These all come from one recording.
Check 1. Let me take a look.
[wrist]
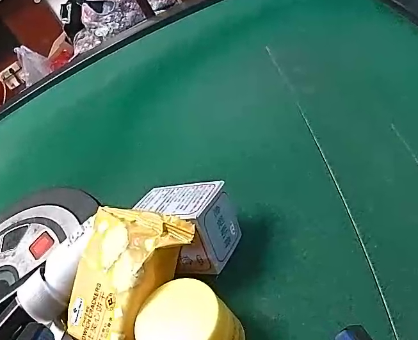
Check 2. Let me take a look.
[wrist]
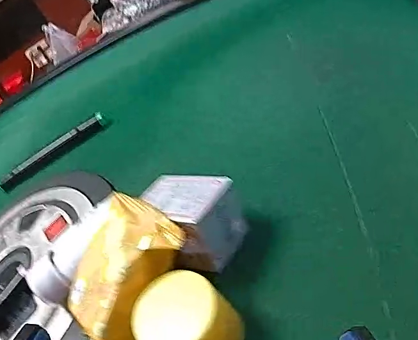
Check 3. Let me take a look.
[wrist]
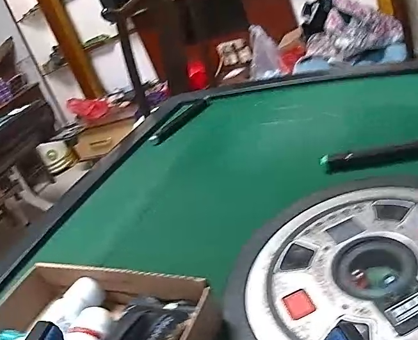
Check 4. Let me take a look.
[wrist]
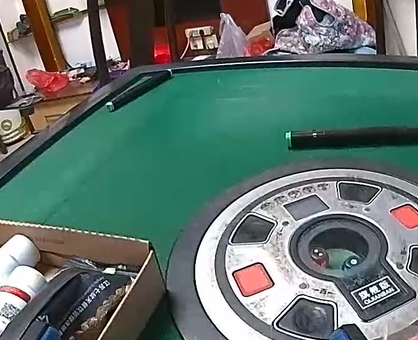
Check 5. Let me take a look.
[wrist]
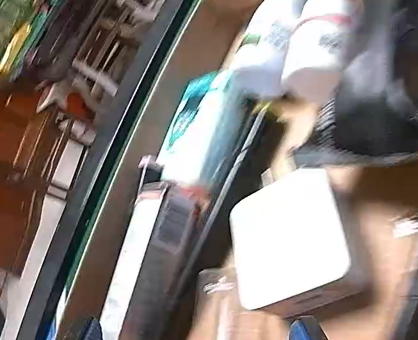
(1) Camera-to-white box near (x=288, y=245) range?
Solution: Around 137 millimeters.
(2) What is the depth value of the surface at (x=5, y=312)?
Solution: Around 2535 millimeters.
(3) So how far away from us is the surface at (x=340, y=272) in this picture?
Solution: Around 120 millimeters.
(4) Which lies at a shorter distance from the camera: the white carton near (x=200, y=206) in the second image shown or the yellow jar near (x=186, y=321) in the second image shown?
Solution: The yellow jar.
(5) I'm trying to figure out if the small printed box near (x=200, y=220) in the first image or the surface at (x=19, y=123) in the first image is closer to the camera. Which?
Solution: The small printed box near (x=200, y=220) in the first image.
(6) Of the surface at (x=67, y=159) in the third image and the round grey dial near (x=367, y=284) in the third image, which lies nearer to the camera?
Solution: The round grey dial near (x=367, y=284) in the third image.
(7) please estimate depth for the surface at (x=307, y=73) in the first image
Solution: Around 298 millimeters.
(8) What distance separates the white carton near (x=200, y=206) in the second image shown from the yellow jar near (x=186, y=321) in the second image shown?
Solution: Around 54 millimeters.
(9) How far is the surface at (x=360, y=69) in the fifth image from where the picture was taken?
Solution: Around 126 millimeters.
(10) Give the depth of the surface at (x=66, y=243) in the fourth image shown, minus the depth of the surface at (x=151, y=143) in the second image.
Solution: -61 millimeters.
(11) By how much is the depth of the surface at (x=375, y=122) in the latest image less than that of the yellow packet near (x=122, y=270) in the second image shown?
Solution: 60 millimeters.
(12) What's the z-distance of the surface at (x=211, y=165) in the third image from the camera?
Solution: Around 491 millimeters.
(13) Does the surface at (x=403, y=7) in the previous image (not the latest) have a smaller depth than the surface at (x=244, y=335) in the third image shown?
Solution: No.
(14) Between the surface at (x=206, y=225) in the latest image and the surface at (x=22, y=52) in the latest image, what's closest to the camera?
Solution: The surface at (x=206, y=225) in the latest image.
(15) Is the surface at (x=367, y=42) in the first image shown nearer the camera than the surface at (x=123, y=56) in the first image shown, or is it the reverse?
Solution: The surface at (x=367, y=42) in the first image shown.
